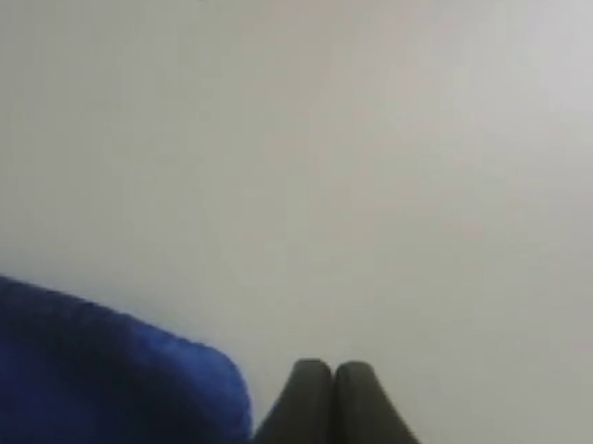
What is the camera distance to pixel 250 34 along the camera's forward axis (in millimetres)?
170

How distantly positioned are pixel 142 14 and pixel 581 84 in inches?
4.85

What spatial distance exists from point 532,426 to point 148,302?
4.18 inches

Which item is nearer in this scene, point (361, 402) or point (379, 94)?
point (361, 402)

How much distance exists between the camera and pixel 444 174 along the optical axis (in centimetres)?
17.9

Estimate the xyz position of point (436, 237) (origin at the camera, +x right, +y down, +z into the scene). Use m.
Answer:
(0.037, 0.004, 0.177)

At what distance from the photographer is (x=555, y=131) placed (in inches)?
7.47

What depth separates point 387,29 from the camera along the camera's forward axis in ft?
0.59

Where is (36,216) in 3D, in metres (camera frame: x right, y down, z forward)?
(-0.057, -0.001, 0.152)

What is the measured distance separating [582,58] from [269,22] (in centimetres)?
9.3

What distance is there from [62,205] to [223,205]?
36mm

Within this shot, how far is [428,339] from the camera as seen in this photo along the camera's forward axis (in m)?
0.17

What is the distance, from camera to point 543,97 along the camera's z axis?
0.19 m

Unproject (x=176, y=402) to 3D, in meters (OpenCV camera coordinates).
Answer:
(-0.027, 0.041, 0.156)

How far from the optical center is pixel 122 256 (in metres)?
0.16

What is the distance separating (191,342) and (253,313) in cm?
1.6

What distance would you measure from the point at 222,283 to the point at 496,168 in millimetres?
82

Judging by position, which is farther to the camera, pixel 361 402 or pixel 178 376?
pixel 178 376

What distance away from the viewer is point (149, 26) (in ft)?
0.54

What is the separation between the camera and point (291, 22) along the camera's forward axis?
6.80 inches

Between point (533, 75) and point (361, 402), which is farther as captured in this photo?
point (533, 75)
